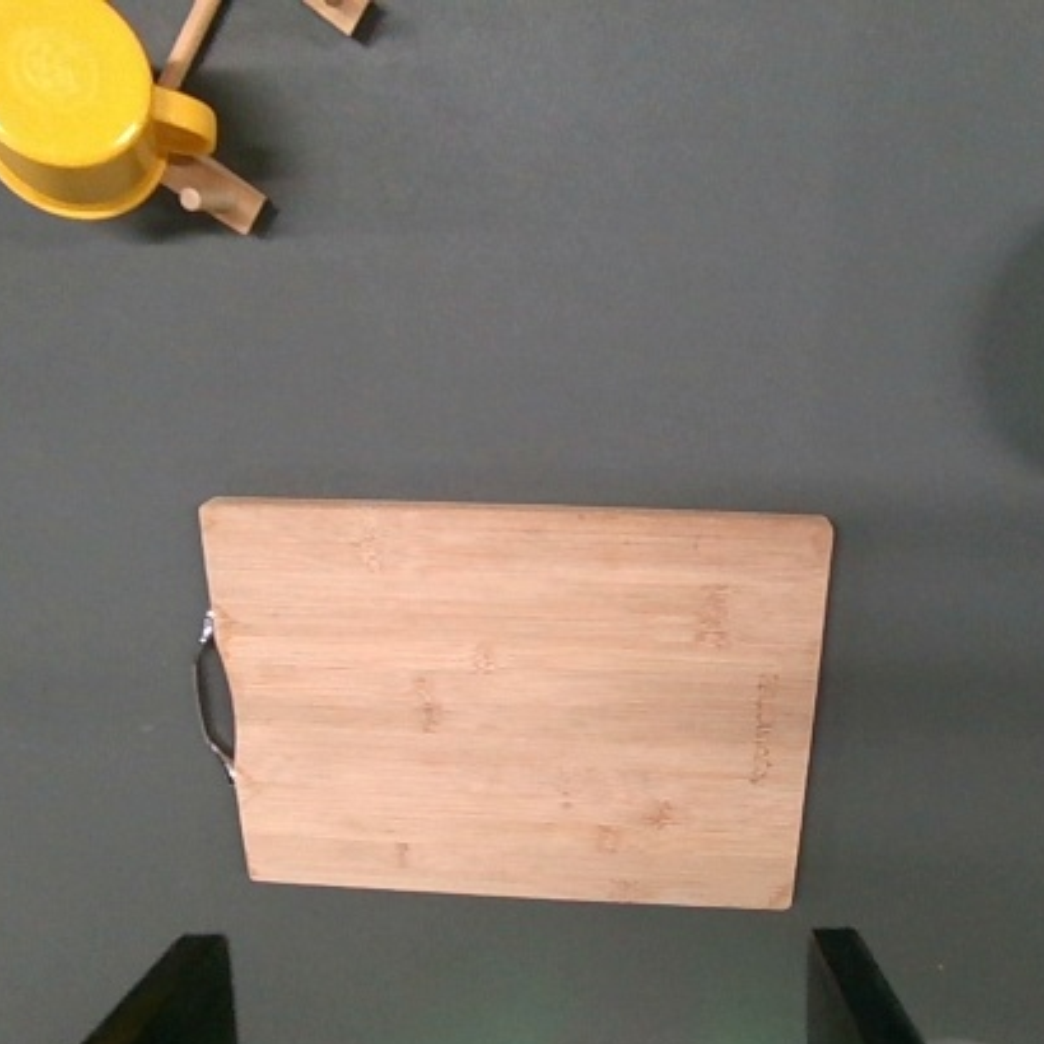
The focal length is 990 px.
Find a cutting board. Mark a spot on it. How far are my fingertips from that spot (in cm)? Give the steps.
Where the fingertips would meet: pixel (523, 995), depth: about 16.4 cm
Cutting board: pixel (546, 701), depth: about 54.7 cm
Ahead = object depth - fingertip depth = 54.7 - 16.4 = 38.3 cm
Right of the fingertips: about -1.1 cm
Down from the fingertips: about -1.8 cm
Distance = sqrt(ahead^2 + right^2 + down^2) = sqrt(38.3^2 + (-1.1)^2 + (-1.8)^2) = 38.4 cm
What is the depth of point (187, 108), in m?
0.40
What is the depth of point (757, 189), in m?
0.46
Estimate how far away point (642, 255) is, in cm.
47.3
